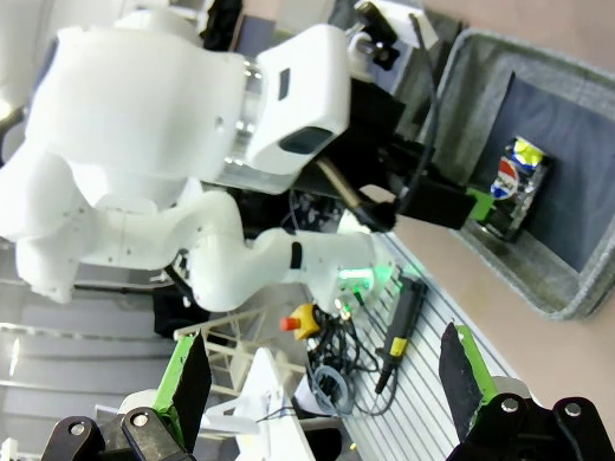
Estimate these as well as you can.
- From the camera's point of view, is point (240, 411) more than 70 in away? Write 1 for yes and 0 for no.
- 0
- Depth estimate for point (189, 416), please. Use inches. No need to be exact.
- approx. 5 in
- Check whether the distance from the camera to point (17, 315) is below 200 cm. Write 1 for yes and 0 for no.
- 0
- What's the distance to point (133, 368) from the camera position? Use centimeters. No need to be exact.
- approx. 373 cm
